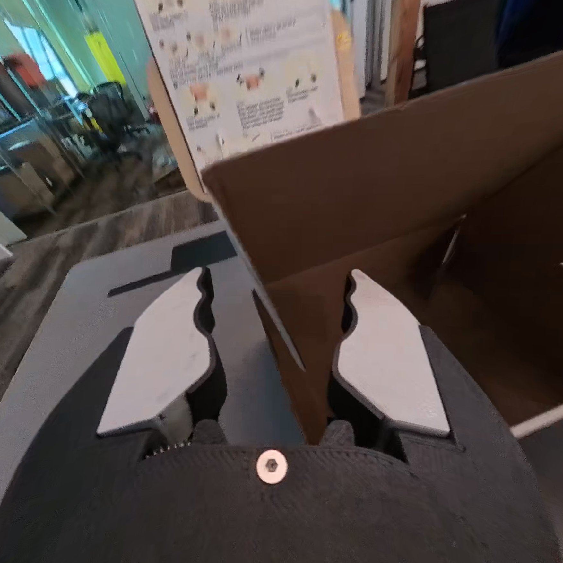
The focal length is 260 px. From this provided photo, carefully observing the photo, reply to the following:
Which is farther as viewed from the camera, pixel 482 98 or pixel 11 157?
pixel 11 157

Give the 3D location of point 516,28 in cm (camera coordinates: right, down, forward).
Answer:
(195.6, -210.0, 220.9)

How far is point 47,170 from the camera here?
3.160m

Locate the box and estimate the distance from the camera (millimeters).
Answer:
(438,312), 368 millimeters

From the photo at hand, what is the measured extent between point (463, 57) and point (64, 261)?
2943 mm

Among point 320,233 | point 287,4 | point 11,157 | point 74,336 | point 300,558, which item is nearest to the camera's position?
point 300,558

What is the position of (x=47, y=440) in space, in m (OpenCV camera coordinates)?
(-0.052, 0.036, 0.057)

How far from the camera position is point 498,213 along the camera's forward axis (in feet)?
1.017

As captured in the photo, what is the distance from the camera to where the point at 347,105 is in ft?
1.547

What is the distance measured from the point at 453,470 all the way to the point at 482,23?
1622 millimetres

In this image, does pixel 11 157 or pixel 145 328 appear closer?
pixel 145 328

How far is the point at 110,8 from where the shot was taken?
4689 millimetres

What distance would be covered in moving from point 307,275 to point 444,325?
0.204m

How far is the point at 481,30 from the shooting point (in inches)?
41.16

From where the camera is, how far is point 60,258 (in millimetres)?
2287

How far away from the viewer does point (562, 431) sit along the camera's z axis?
0.838ft

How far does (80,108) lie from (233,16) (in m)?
5.535

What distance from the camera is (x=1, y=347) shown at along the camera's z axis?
5.239 ft
